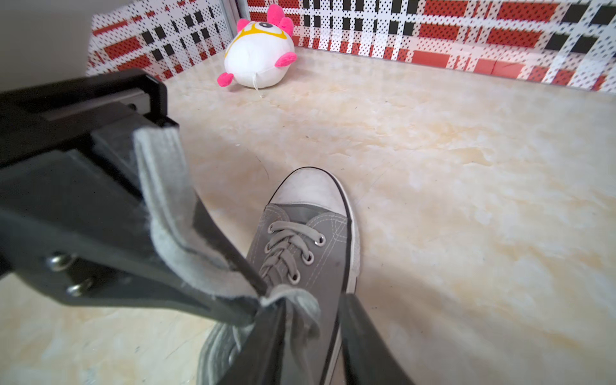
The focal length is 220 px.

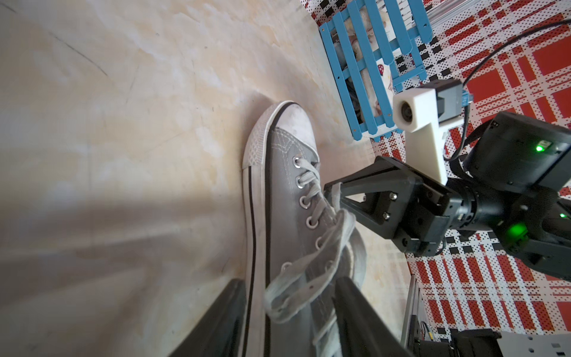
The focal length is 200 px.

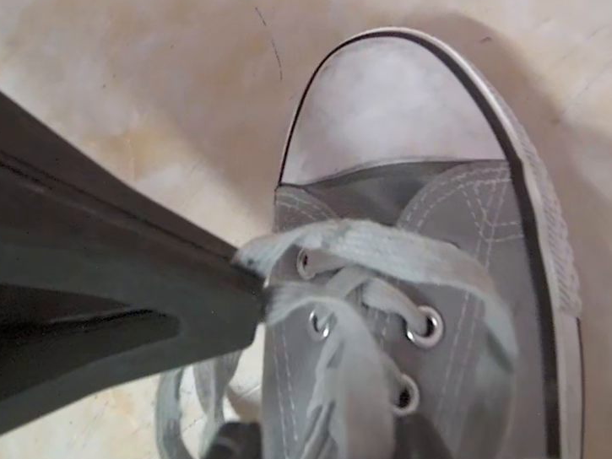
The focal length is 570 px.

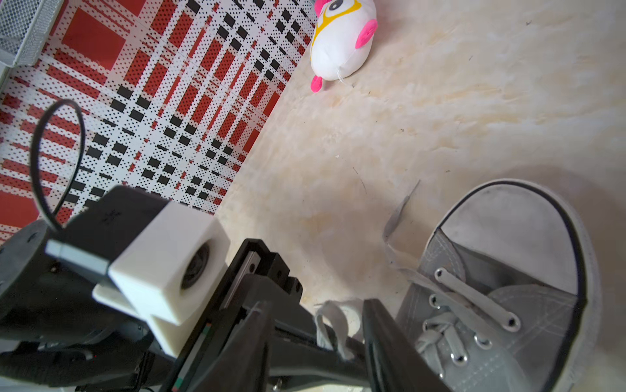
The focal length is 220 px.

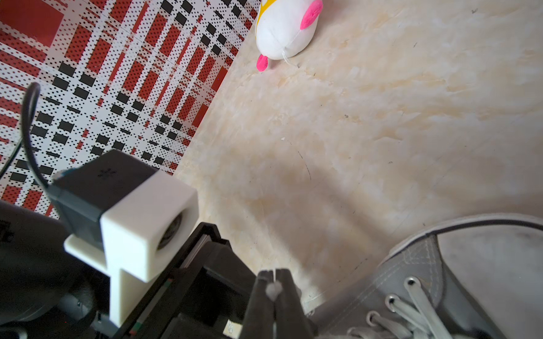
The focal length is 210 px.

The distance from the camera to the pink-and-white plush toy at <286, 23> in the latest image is 299 mm.
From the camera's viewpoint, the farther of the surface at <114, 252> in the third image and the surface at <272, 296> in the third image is the surface at <272, 296> in the third image.
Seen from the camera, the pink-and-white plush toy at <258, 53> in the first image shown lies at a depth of 349 mm.
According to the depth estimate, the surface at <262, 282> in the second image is 127 mm from the camera.
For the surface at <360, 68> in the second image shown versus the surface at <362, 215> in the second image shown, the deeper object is the surface at <360, 68> in the second image shown.
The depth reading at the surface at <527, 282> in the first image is 163 mm.
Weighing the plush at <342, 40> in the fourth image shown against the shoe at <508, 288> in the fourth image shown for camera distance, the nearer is the shoe.
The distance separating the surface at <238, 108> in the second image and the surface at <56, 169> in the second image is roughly 128 mm.
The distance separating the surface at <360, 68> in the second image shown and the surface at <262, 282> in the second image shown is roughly 508 mm.
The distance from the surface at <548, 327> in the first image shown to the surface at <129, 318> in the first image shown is 313 mm.
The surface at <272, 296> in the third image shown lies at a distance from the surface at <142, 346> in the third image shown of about 28 mm.
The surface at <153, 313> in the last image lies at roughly 116 mm from the camera.
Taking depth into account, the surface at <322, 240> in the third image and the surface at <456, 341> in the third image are 42 mm apart.
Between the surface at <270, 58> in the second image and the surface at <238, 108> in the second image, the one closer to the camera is the surface at <238, 108> in the second image.
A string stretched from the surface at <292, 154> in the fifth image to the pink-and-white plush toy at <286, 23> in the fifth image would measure 179 mm.
